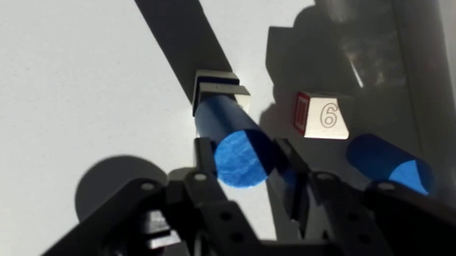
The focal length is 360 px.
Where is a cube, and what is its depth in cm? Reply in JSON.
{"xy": [319, 123], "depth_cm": 24.6}
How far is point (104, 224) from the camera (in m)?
0.100
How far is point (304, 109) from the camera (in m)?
0.252
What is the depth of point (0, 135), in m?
0.288
